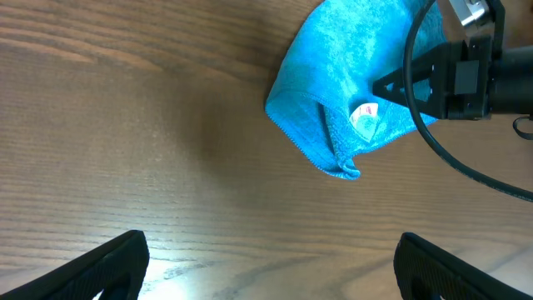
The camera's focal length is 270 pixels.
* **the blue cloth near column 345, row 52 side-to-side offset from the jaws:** 0.08 m to the right
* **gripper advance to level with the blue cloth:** 0.24 m
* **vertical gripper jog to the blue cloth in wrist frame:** 0.04 m up
